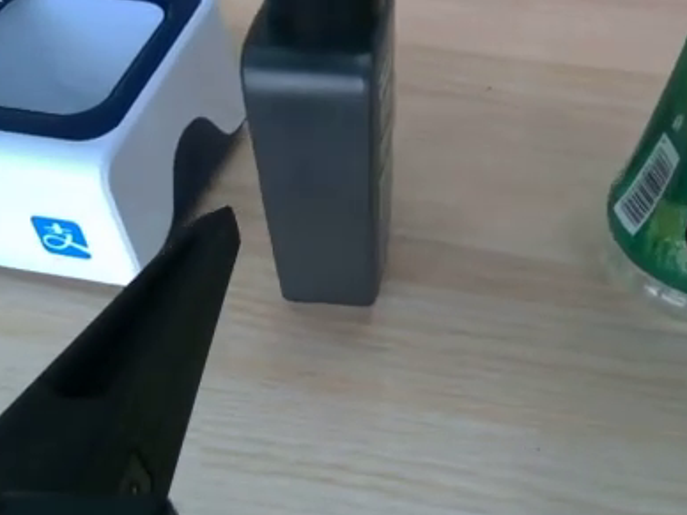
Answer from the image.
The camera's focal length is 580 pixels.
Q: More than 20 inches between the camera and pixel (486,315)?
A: No
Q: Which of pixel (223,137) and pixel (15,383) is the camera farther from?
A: The more distant is pixel (223,137).
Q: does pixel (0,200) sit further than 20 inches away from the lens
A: No
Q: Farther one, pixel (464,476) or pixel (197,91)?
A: That would be pixel (197,91).
